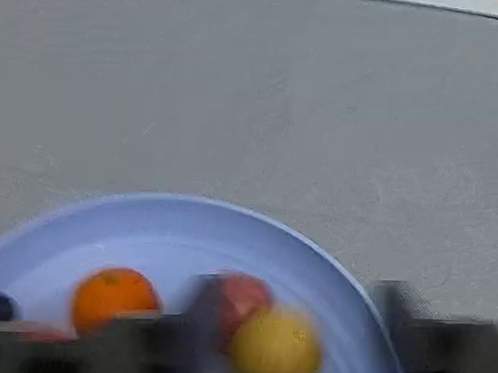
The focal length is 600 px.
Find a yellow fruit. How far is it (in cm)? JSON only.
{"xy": [276, 353], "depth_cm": 21.4}
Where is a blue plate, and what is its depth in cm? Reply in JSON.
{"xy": [175, 242], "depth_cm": 26.1}
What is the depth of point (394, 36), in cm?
40.0
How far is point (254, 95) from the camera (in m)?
0.351
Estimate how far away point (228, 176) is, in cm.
30.6
